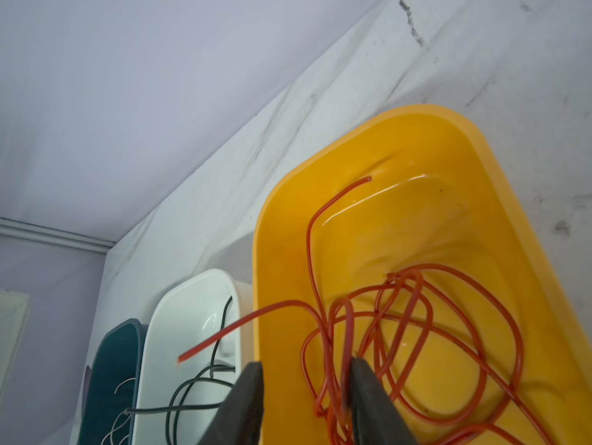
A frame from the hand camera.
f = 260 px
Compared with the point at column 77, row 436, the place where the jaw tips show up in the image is higher.
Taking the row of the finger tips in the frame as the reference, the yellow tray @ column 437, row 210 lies above it.
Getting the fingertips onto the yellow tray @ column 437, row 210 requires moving 9.7cm right, 1.3cm up and 10.7cm forward.
